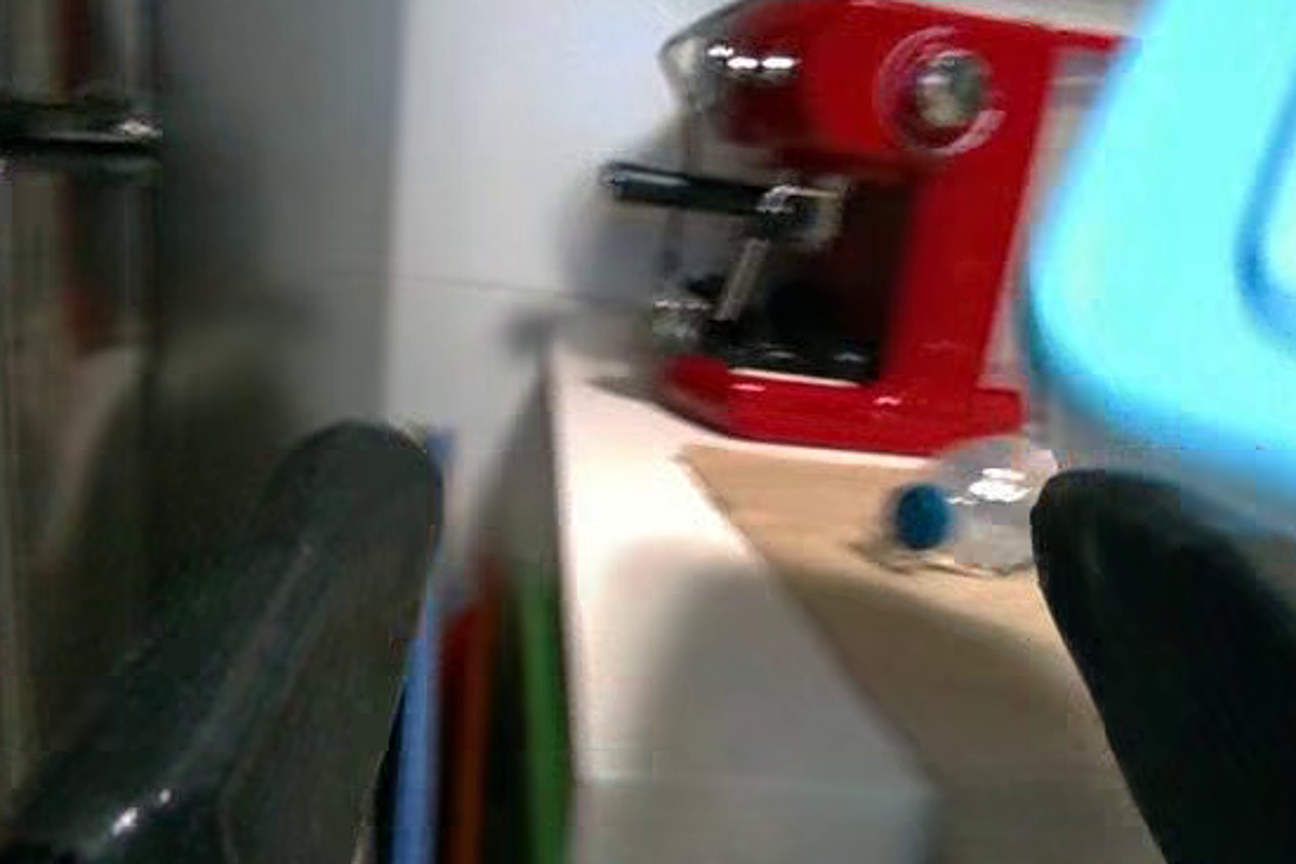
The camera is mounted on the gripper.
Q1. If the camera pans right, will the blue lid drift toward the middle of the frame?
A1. yes

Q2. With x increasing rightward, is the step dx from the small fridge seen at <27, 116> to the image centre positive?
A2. yes

